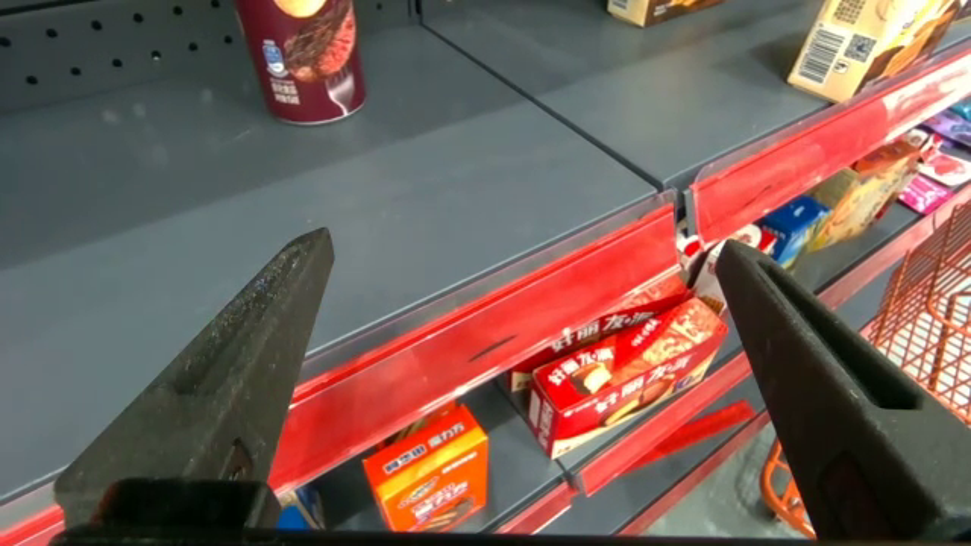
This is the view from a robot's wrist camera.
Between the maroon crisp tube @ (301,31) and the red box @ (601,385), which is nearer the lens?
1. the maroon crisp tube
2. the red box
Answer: 1. the maroon crisp tube
